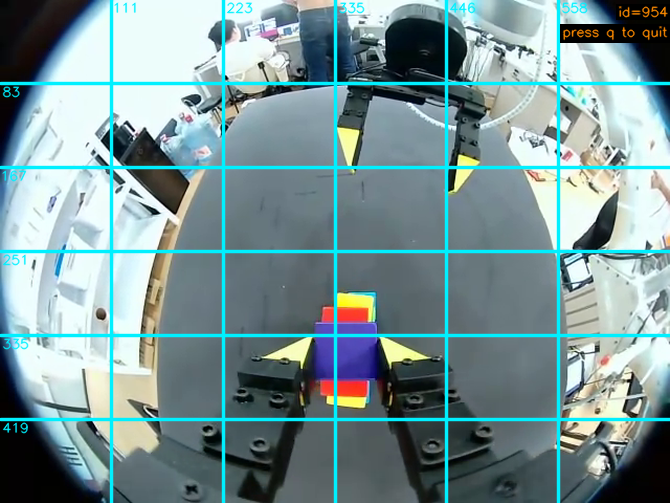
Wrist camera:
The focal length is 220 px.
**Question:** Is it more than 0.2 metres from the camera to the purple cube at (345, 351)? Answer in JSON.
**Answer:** {"answer": false}

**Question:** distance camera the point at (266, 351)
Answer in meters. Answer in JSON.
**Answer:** {"answer_m": 0.247}

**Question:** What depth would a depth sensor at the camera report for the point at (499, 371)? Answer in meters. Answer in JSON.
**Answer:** {"answer_m": 0.207}

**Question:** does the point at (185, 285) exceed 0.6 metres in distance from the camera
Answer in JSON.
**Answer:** {"answer": false}

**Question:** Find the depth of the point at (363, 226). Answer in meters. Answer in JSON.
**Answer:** {"answer_m": 0.303}

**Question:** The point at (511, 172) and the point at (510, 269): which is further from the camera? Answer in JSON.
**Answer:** {"answer": "point at (511, 172)"}

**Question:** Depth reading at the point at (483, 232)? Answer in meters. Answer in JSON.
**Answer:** {"answer_m": 0.284}

